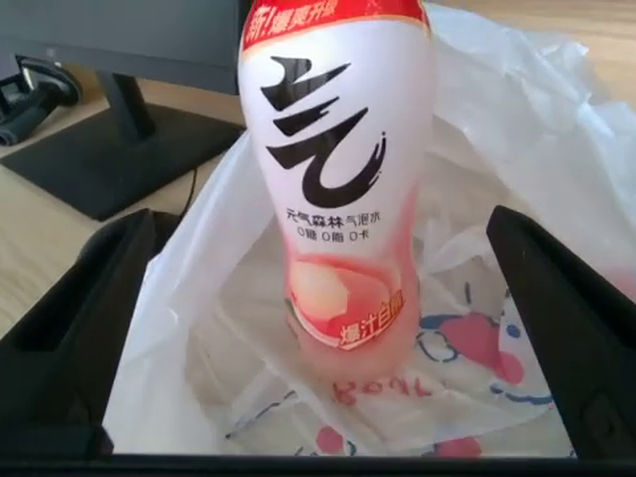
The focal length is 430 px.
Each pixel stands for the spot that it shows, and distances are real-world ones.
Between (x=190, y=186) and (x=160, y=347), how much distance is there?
9.42 inches

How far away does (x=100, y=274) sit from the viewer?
9.1 centimetres

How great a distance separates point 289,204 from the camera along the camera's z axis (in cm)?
15.6

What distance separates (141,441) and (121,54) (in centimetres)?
29.1

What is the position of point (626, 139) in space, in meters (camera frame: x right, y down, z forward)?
(0.126, -0.041, 0.186)

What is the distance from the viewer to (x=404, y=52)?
0.416 feet

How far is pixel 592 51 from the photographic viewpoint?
1.214ft

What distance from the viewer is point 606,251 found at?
0.223 metres

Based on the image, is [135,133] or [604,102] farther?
[135,133]

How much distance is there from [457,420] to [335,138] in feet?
0.472

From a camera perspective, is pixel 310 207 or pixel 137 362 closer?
pixel 310 207

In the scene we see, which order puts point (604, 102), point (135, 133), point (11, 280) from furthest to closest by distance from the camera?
point (135, 133) > point (11, 280) > point (604, 102)

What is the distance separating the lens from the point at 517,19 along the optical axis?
38.3 centimetres

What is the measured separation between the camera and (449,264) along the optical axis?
0.912 ft

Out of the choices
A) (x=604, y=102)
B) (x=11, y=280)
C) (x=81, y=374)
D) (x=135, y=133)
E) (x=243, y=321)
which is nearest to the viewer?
(x=81, y=374)

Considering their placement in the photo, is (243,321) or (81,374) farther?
(243,321)

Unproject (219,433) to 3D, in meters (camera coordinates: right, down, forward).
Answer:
(-0.046, 0.091, 0.199)

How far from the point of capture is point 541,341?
0.100 m

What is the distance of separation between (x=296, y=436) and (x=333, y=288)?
0.076 metres

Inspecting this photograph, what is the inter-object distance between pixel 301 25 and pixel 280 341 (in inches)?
6.47

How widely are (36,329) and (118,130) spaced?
18.86 inches

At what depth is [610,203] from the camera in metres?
0.206

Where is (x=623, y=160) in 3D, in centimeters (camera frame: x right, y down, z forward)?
(12.8, -3.3, 19.0)
